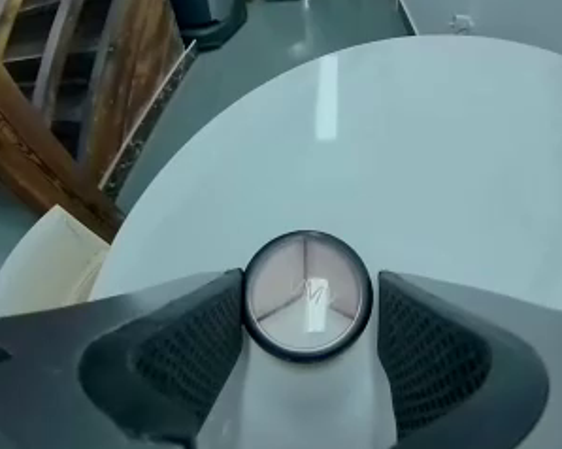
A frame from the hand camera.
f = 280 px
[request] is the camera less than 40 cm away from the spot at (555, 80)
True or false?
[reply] True
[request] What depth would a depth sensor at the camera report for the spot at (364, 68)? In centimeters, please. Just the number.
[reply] 18.5
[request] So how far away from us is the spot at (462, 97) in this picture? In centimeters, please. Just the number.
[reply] 16.6
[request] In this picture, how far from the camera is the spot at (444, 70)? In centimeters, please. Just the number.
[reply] 17.9
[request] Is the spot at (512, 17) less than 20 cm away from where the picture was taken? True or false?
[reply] False
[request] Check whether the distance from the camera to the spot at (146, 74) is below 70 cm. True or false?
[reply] False
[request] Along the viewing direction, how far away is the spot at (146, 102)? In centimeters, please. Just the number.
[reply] 113.7
